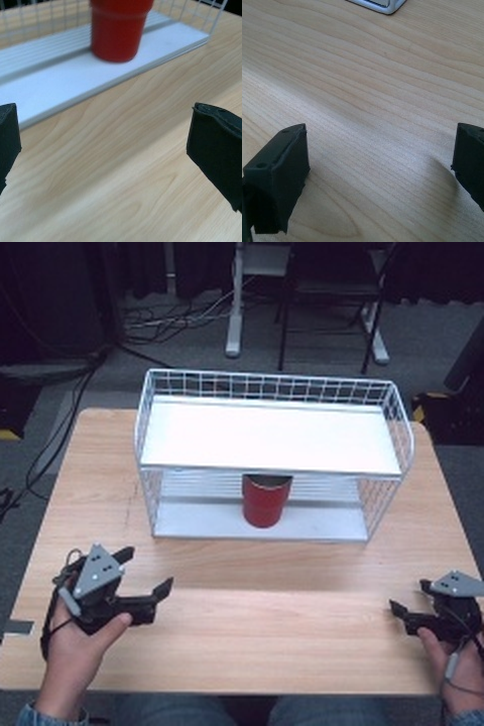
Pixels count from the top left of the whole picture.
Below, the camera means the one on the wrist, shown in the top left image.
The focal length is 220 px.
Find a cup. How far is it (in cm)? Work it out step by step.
Location: (120, 27)
Edge pixels: (92, 31), (142, 31)
Span in the image = 142 − 92 = 50 px
True span ≈ 6.7 cm
Depth = focal length × true span ÷ span in the image = 220 × 6.7 ÷ 50 = 29.5 cm
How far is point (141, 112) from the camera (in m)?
0.271
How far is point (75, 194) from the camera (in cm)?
19.3
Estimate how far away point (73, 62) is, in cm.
31.4
